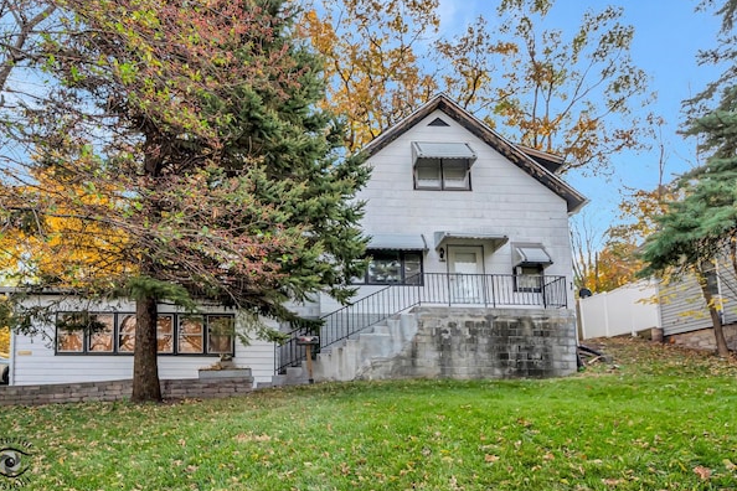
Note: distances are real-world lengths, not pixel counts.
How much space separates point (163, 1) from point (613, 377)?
1190cm

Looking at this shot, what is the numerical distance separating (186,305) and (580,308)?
19.1 metres

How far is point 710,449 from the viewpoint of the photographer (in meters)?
6.54

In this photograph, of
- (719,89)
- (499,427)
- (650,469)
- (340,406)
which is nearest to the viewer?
(650,469)

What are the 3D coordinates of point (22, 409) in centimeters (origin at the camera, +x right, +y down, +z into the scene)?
(-711, 338, 1260)

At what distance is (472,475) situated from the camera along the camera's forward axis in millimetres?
6490

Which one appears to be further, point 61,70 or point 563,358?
point 563,358

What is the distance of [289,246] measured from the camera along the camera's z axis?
9494mm

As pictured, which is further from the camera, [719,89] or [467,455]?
[719,89]

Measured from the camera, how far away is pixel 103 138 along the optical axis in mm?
8374

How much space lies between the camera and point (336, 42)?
25304 mm

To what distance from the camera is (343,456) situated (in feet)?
23.5

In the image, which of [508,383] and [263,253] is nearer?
[263,253]

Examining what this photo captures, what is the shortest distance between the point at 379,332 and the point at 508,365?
10.5ft

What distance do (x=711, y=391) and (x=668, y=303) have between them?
884 centimetres

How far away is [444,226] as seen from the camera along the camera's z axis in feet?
56.8

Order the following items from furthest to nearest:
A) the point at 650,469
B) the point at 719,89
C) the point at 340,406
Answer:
1. the point at 719,89
2. the point at 340,406
3. the point at 650,469

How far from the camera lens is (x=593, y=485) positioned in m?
6.06

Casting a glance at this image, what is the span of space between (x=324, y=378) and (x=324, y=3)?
1657 cm

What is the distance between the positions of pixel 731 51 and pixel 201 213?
11650 mm

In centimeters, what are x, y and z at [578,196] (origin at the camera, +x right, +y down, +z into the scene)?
(601, -140, 1770)

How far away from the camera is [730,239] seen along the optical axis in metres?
13.2

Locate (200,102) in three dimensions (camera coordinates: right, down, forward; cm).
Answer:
(-259, -220, 943)
